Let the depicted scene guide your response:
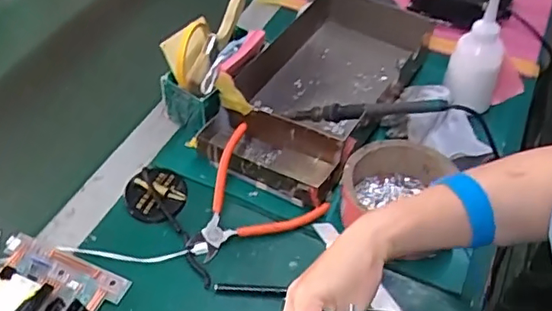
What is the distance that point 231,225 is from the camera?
23.46 inches

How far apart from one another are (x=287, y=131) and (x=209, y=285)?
18.7 centimetres

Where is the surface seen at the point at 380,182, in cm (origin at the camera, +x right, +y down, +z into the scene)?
(11.8, 3.0, 62.8)

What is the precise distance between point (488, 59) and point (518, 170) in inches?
11.15

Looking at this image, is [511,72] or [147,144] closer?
[147,144]

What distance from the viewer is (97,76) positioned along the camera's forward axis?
0.693 meters

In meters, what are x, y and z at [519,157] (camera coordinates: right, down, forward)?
(0.192, 0.001, 0.439)

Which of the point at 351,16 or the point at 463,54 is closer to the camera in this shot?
the point at 463,54

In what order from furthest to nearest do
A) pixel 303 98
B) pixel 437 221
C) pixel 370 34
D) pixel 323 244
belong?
pixel 370 34, pixel 303 98, pixel 323 244, pixel 437 221

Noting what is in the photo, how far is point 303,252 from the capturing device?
572 mm

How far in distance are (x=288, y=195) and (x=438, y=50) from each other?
0.398 meters

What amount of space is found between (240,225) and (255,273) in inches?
2.48

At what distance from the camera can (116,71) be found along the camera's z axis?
682 millimetres

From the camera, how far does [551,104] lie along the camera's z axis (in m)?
1.092

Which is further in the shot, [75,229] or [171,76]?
[171,76]

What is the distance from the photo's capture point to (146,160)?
26.07 inches

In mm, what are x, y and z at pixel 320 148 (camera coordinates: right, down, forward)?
(49, -8, 604)

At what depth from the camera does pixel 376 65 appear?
823mm

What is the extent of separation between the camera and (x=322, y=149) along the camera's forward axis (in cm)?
60.3

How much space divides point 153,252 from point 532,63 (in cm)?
65.4

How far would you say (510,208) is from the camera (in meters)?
0.429

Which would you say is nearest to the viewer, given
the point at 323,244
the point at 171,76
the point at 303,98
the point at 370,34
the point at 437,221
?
the point at 437,221

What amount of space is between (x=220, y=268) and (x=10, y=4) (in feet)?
2.145
